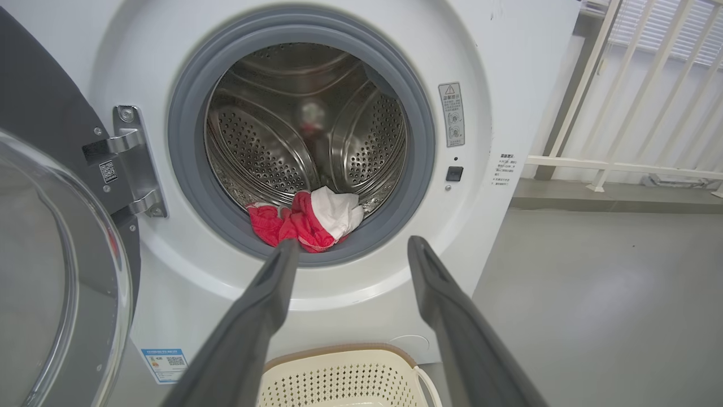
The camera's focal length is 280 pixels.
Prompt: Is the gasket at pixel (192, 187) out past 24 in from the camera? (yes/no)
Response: no

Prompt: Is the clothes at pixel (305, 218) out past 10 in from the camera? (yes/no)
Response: yes

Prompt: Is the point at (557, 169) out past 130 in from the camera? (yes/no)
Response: no

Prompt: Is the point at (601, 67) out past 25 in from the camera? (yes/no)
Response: yes

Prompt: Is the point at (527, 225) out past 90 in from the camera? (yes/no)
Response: no

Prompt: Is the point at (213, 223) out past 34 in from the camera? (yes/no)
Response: no

